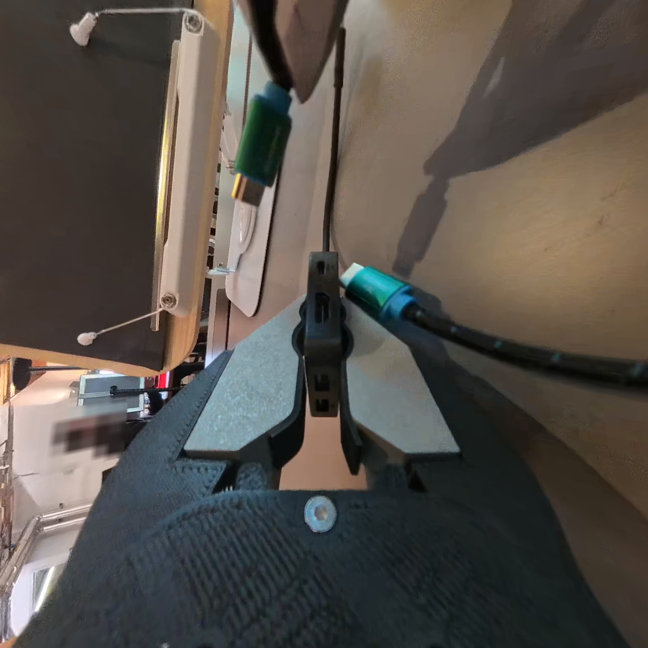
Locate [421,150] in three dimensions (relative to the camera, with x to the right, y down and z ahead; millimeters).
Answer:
(46, -83, 130)

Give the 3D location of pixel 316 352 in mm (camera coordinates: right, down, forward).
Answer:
(-3, 10, 93)

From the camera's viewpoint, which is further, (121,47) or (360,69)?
(121,47)

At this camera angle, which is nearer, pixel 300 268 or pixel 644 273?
pixel 644 273

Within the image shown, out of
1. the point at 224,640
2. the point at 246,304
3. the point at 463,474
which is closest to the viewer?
the point at 224,640

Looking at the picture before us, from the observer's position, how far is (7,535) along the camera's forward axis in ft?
14.964

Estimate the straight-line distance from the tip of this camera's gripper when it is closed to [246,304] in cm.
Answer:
21.6

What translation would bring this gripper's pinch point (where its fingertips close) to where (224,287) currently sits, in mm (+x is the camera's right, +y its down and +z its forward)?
(-170, -49, 315)

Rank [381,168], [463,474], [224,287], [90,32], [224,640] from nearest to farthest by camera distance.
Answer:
[224,640] < [463,474] < [381,168] < [90,32] < [224,287]

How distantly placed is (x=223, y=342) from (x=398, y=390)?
1.358 ft

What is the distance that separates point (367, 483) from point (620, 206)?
146 millimetres

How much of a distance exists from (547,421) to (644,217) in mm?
60

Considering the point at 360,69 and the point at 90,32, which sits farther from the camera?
the point at 90,32

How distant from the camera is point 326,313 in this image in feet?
0.339

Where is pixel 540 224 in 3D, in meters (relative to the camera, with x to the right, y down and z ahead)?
(0.070, -0.032, 0.088)

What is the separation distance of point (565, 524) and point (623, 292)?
0.067m

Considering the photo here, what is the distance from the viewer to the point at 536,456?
8.5cm

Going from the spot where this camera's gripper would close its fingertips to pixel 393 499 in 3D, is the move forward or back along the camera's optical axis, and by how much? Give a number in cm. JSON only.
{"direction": "back", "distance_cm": 10.1}

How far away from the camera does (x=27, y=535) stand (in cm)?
473.6

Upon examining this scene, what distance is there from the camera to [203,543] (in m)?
0.046

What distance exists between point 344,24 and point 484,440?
0.274 metres

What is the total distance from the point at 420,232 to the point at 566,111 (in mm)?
57

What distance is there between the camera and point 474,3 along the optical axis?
0.111 m

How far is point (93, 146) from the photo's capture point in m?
0.209

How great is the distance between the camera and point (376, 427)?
0.227 ft

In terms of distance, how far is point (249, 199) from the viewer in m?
0.116

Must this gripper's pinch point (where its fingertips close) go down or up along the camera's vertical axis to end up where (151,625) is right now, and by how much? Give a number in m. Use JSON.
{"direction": "down", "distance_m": 0.057}
